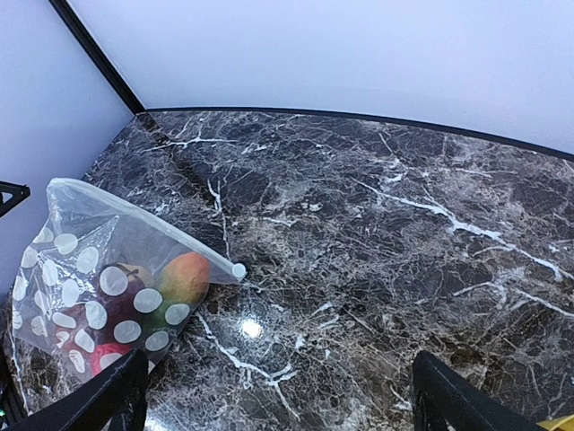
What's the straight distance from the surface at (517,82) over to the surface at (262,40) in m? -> 0.380 metres
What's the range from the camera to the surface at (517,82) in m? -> 0.277 metres
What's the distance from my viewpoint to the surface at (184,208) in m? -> 0.462 metres
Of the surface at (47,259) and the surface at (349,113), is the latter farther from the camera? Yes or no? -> Yes
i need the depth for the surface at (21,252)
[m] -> 0.615 metres
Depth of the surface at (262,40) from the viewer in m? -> 0.440 metres
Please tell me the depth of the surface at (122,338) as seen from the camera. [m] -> 0.269 metres
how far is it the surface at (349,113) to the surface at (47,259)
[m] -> 0.472 metres
